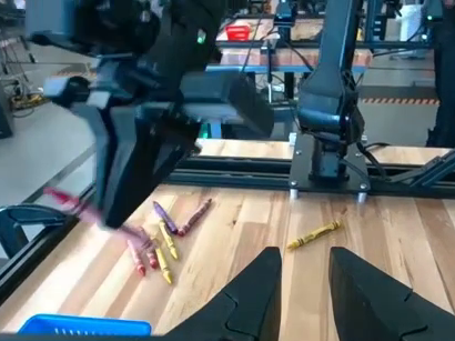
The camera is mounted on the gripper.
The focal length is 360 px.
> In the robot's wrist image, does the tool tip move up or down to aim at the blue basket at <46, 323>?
Down, in the camera frame.
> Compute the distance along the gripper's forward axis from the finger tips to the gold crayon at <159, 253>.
Around 31.4 cm forward.
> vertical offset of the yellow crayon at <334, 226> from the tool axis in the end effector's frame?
You'd move 14.7 cm down.
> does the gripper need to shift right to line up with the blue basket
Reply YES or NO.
NO
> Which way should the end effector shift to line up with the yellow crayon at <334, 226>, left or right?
Right.
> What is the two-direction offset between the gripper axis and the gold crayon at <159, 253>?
Move the gripper 16.2 cm to the left and 16.3 cm down.
